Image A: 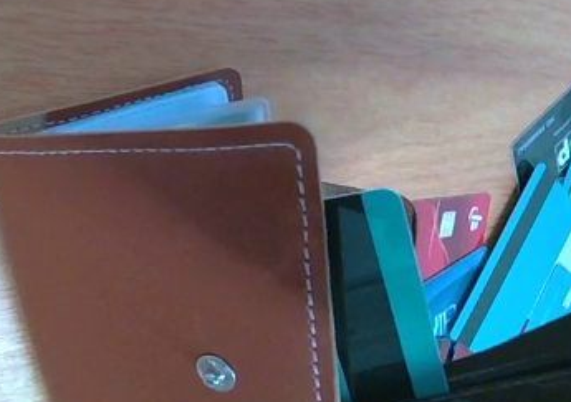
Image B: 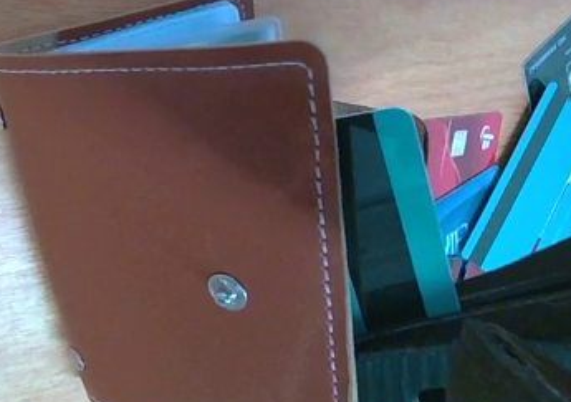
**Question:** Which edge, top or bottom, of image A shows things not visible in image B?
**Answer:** Top

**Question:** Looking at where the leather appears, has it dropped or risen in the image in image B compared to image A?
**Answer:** Risen

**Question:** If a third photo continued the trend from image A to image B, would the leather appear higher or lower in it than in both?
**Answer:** Higher

